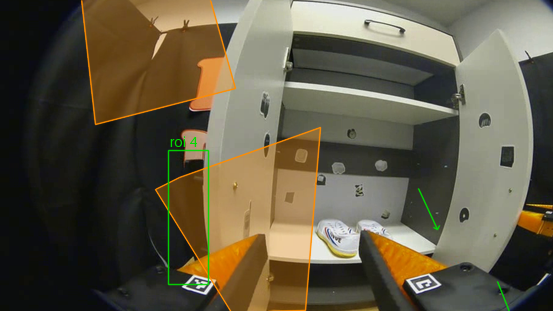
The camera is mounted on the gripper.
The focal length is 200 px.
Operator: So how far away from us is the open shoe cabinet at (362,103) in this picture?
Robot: 493 millimeters
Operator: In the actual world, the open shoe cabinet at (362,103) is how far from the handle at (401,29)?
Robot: 298 millimeters
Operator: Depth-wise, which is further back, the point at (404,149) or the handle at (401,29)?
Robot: The point at (404,149)
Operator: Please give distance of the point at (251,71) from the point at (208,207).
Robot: 156 millimeters
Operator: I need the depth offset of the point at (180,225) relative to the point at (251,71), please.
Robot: 715 millimeters
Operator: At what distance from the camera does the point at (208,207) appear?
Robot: 152 millimeters
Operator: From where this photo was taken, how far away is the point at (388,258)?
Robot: 90 millimeters
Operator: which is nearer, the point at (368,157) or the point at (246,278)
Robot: The point at (246,278)
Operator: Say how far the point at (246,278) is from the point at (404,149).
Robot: 770 millimeters
